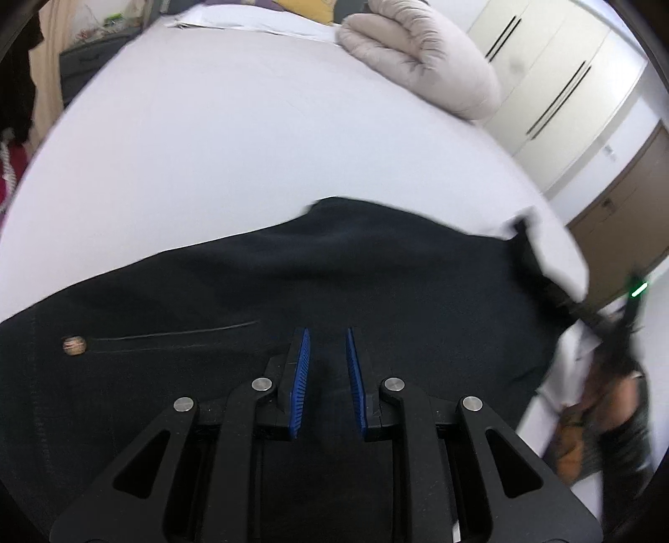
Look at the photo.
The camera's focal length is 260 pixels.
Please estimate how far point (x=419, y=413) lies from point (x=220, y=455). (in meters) The distance is about 0.056 meters.
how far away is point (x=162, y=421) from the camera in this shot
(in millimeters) It's about 56 millimeters away.
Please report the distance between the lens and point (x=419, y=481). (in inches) The depth is 1.6 inches.
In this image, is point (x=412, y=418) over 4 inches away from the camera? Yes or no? no
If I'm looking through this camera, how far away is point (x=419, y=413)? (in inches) Its depth is about 2.6 inches.
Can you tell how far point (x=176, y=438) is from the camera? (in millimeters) 51 millimeters.
